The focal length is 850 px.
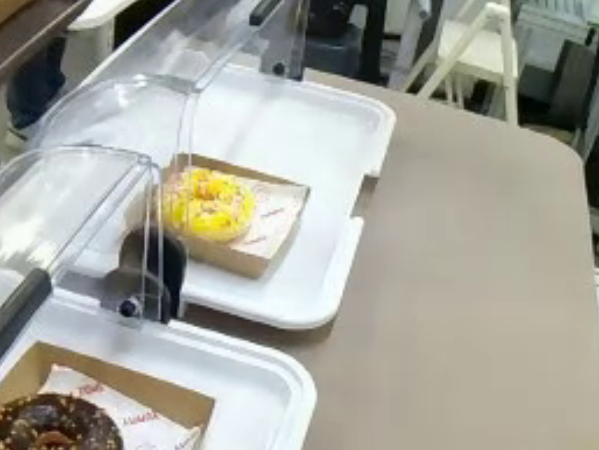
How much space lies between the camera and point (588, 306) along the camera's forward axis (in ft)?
2.641

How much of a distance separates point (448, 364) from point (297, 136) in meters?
0.367

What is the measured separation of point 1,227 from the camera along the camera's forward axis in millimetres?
466

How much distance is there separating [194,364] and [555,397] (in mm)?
306

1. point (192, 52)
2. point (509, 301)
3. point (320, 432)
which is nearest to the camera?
point (320, 432)

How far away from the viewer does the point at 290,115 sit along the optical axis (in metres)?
1.003

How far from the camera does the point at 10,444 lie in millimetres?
504

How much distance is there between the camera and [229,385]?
2.017 feet

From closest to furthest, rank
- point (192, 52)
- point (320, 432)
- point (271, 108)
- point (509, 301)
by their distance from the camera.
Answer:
1. point (320, 432)
2. point (192, 52)
3. point (509, 301)
4. point (271, 108)

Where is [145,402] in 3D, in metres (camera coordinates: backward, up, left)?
(-0.582, -0.123, 0.110)

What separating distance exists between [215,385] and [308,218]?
0.260 m

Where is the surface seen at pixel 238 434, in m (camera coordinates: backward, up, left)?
(-0.582, -0.147, 0.044)

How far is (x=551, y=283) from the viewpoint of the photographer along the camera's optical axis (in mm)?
829

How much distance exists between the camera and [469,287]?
2.603 feet

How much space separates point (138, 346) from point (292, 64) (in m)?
0.516

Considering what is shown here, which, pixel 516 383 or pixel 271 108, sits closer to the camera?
pixel 516 383

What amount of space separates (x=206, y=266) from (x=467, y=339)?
0.237m

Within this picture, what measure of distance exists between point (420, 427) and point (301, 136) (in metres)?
0.430

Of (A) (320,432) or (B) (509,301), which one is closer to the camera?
(A) (320,432)

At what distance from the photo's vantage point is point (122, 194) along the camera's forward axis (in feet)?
1.707

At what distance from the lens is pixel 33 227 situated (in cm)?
45.9

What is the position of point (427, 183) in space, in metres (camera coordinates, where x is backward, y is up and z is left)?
(-0.950, 0.049, -0.144)
